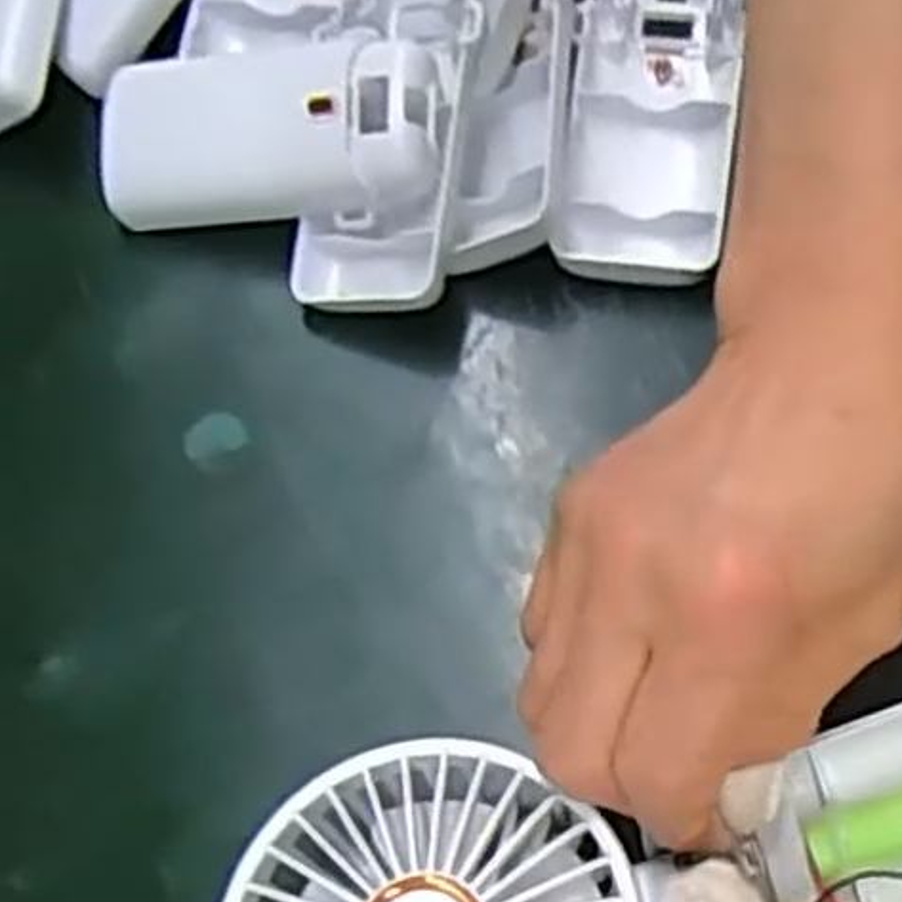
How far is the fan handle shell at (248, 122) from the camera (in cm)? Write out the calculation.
Edges: (100, 145), (436, 122)
Real size ≈ 9.0 cm
Apparent size = √((436 − 100)² + (145 − 122)²) = 337 px
Focal length ≈ 1290 px
Depth = focal length × real size / apparent size = 1290 × 9.0 / 337 = 34.5 cm
